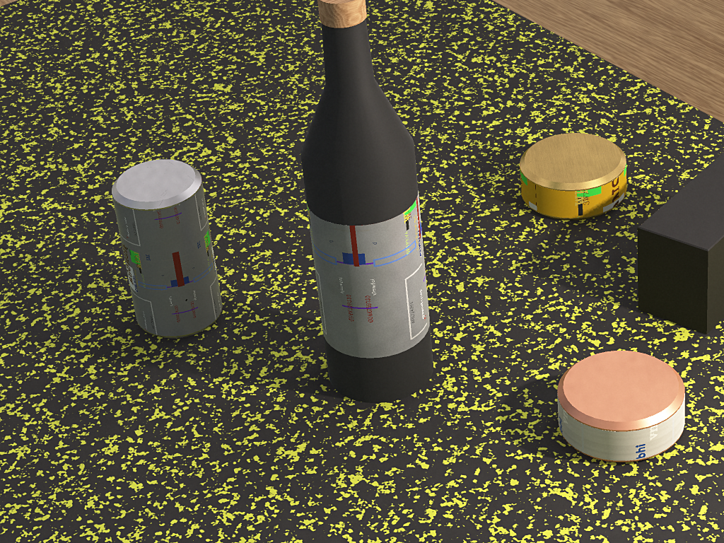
Estimate the true distance between the can at column 167, row 247 and the point at column 165, row 11. I need it in feet.
2
Is distance camera to the can at column 167, row 247 smaller than 8 feet? (Y/N)
Y.
Checking: how far is the point at column 151, row 198 from my camera right now? I need it in feet.
4
Find which of the point at column 165, row 11 and the bottle at column 365, row 223 lies farther from the camera.
point at column 165, row 11
How far does the camera sit from the point at column 174, row 276? I need it in feet.
5
